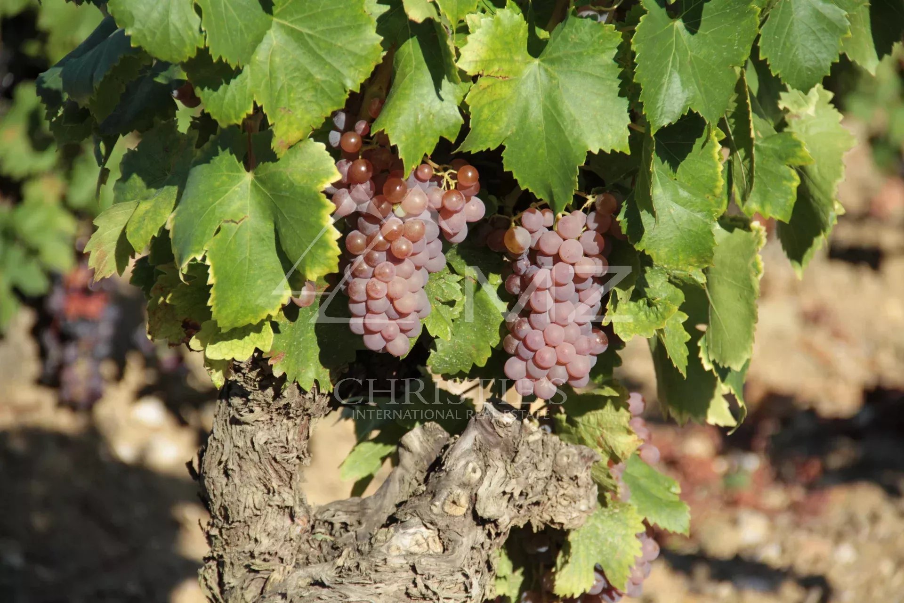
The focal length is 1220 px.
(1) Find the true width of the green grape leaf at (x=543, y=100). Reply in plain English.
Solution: About 0.112 m across.
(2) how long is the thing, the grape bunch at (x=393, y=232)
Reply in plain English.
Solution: It comes to about 0.174 m.
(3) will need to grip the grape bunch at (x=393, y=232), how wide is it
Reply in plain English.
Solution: Around 0.093 m across.
